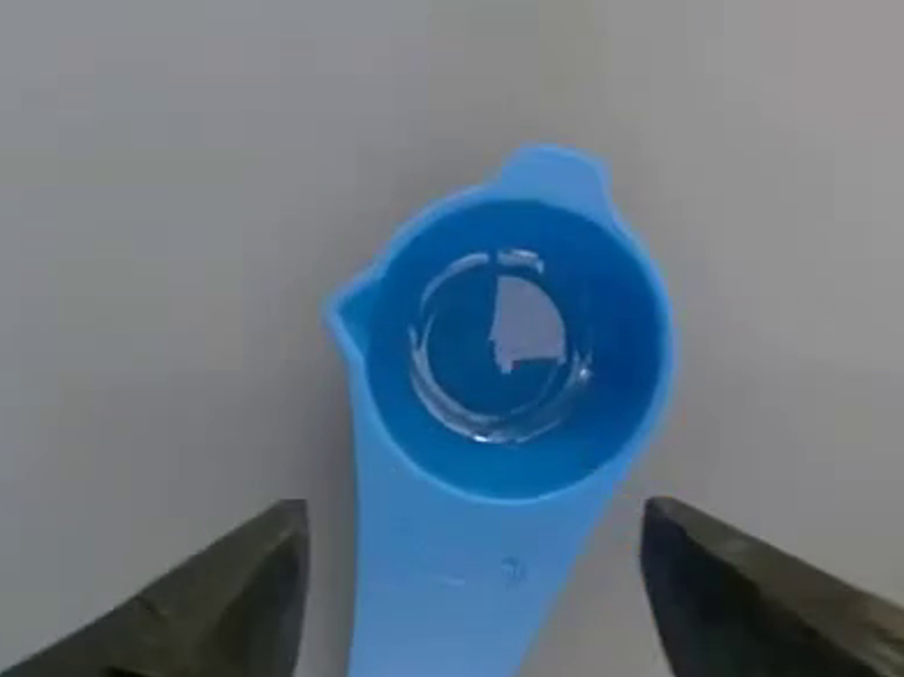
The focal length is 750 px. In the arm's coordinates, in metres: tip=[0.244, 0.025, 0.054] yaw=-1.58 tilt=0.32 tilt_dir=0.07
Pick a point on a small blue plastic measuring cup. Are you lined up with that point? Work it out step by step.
Small blue plastic measuring cup: at (486, 451)
Going straight down, the gripper lands at: (482, 496)
Error right in the picture ≈ 0.001 m
Error up in the picture ≈ 0.008 m
Picture right, in the arm's axes = (cos(yaw), sin(yaw)) = (cos(-1.58), sin(-1.58)) = (-0.009, -1.000)
Picture up, in the arm's axes = (-sin(yaw), cos(yaw)) = (1.000, -0.009)
Move = error right × picture right + error up × picture up = 0.001 × (-0.009, -1.000) + 0.008 × (1.000, -0.009) = (0.008, -0.001) m
Target = tip + move = (0.244, 0.025) + (0.008, -0.001) = (0.252, 0.024) m
Length of the move = √(0.008² + (-0.001)²) = 0.008 m
Lined up (within 0.02 m)? 0.008 < 0.02, so yes
